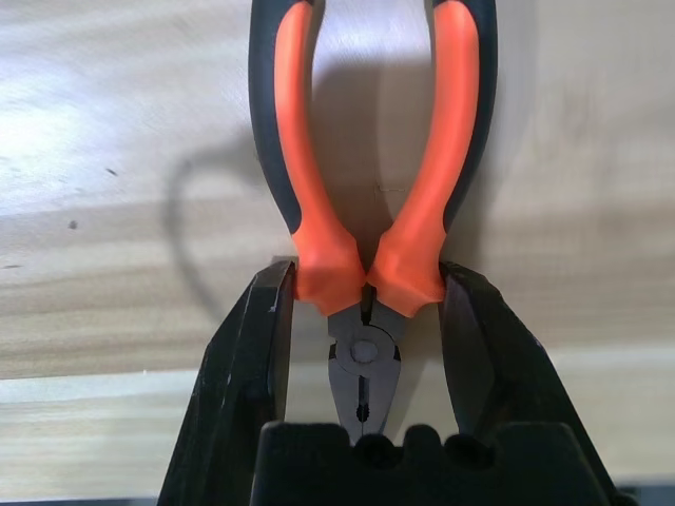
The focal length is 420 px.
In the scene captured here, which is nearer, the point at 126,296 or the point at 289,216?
the point at 289,216

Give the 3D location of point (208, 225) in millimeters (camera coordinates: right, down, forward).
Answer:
(-36, -9, 125)

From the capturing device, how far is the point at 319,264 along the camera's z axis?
0.110m

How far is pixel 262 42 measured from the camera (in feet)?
0.324

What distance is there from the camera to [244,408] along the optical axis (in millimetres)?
75

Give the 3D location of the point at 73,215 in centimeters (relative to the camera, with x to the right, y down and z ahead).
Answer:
(-7.8, -1.2, 12.7)

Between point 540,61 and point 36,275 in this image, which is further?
point 36,275

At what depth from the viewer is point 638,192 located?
116mm

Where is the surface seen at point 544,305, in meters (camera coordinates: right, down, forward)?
(0.065, 0.015, 0.125)

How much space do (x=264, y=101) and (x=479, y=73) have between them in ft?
0.172

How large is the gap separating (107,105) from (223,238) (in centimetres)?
5.0

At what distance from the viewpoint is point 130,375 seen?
14.0cm

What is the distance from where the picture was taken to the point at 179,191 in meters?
0.123

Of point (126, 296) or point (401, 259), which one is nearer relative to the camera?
point (401, 259)

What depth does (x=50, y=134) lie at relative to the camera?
0.400 ft

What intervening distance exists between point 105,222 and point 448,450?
0.115 meters

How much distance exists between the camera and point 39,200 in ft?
0.417

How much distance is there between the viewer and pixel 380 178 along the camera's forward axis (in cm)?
12.0

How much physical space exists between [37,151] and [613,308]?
17.8 cm

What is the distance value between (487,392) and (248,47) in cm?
10.3

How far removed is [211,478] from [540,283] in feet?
0.344
